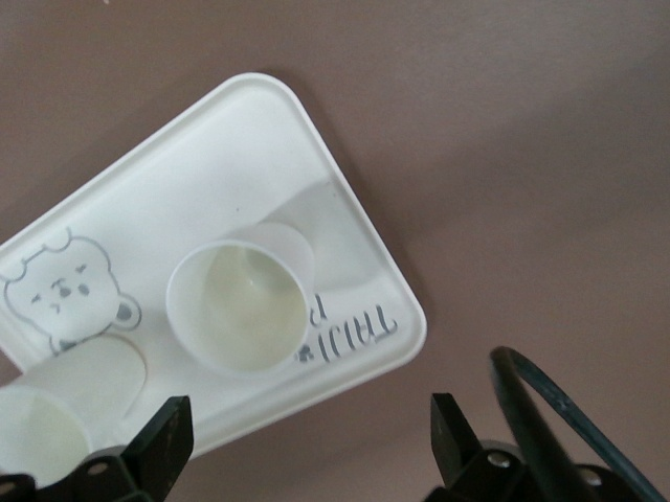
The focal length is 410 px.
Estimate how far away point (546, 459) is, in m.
0.084
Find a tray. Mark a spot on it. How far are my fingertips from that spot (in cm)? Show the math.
Where the fingertips would meet: at (310, 400), depth ≈ 16.4 cm
Tray: at (243, 159), depth ≈ 26.8 cm
Forward = object depth - fingertip depth = 26.8 - 16.4 = 10.4 cm
Right of the fingertips ≈ -5.2 cm
Down from the fingertips ≈ -12.2 cm
Distance = sqrt(forward^2 + right^2 + down^2) = sqrt(10.4^2 + (-5.2)^2 + (-12.2)^2) = 16.9 cm
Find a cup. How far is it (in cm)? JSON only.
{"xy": [241, 288], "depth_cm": 29.5}
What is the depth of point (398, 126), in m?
0.254
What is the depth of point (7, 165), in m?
0.290
